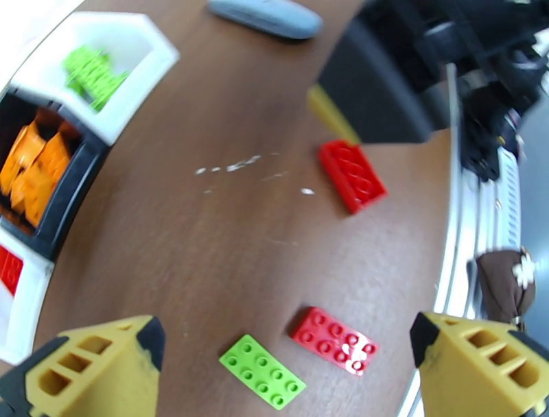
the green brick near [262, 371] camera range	188 mm
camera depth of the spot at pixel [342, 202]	256 mm
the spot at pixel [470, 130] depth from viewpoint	300 mm
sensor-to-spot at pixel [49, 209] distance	179 mm
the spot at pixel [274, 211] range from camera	247 mm
